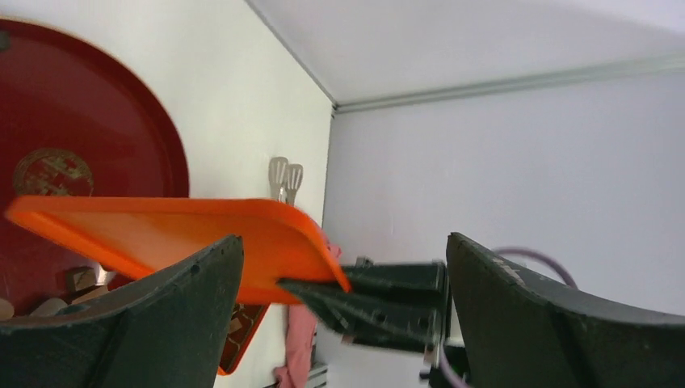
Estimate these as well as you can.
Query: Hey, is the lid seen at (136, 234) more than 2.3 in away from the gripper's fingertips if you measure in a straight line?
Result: yes
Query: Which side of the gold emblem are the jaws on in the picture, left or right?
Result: right
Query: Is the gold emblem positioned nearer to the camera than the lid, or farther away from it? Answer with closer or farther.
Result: farther
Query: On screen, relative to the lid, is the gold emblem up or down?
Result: up
